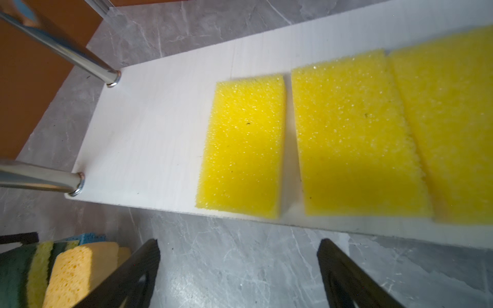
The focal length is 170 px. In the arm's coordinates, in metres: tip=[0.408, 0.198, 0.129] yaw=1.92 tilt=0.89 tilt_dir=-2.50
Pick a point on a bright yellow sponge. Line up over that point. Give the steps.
Bright yellow sponge: at (242, 164)
Spot straight below the gripper: (272, 233)
Offset right in the image ≈ -0.007 m
Offset up in the image ≈ 0.054 m
Image right, in the arm's axes = (cos(yaw), sin(yaw)) = (cos(1.92), sin(1.92)) = (-0.342, 0.940)
Image up, in the arm's axes = (-sin(yaw), cos(yaw)) = (-0.940, -0.342)
Move = offset right × image right + offset up × image up = -0.007 × (-0.342, 0.940) + 0.054 × (-0.940, -0.342) = (-0.048, -0.025) m
Goal = tip + move = (0.408, 0.198) + (-0.048, -0.025) = (0.360, 0.173) m
Length of the move = √((-0.048)² + (-0.025)²) = 0.054 m
Lined up already (within 0.02 m)? 0.054 ≥ 0.02, so no
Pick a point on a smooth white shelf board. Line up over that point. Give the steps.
Smooth white shelf board: at (139, 161)
Spot straight below the gripper: (272, 233)
Offset right in the image ≈ -0.144 m
Offset up in the image ≈ 0.077 m
Image right, in the arm's axes = (cos(yaw), sin(yaw)) = (cos(1.92), sin(1.92)) = (-0.342, 0.940)
Image up, in the arm's axes = (-sin(yaw), cos(yaw)) = (-0.940, -0.342)
Move = offset right × image right + offset up × image up = -0.144 × (-0.342, 0.940) + 0.077 × (-0.940, -0.342) = (-0.023, -0.162) m
Goal = tip + move = (0.408, 0.198) + (-0.023, -0.162) = (0.385, 0.036) m
Length of the move = √((-0.023)² + (-0.162)²) = 0.164 m
Lined up already (within 0.02 m)? 0.164 ≥ 0.02, so no
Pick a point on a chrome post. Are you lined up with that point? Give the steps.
Chrome post: at (43, 180)
Spot straight below the gripper: (272, 233)
Offset right in the image ≈ -0.243 m
Offset up in the image ≈ 0.054 m
Image right, in the arm's axes = (cos(yaw), sin(yaw)) = (cos(1.92), sin(1.92)) = (-0.342, 0.940)
Image up, in the arm's axes = (-sin(yaw), cos(yaw)) = (-0.940, -0.342)
Move = offset right × image right + offset up × image up = -0.243 × (-0.342, 0.940) + 0.054 × (-0.940, -0.342) = (0.032, -0.247) m
Goal = tip + move = (0.408, 0.198) + (0.032, -0.247) = (0.440, -0.049) m
Length of the move = √(0.032² + (-0.247)²) = 0.249 m
Lined up (within 0.02 m)? 0.249 ≥ 0.02, so no
